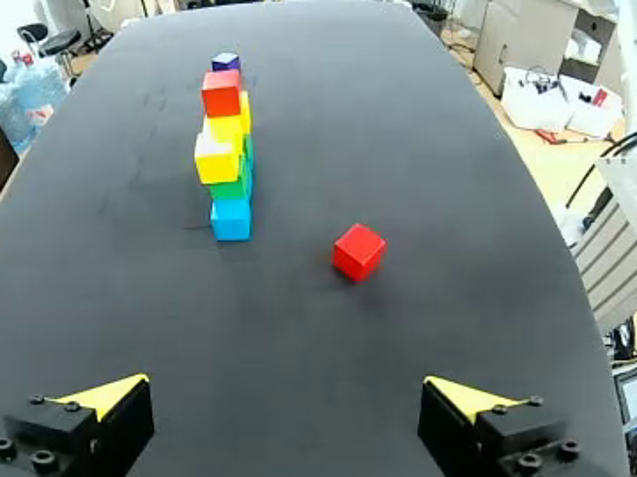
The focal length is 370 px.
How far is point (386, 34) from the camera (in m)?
0.603
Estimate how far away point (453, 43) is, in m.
2.208
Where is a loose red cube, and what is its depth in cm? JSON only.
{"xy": [360, 253], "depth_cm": 29.0}
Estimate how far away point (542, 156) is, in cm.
153.7
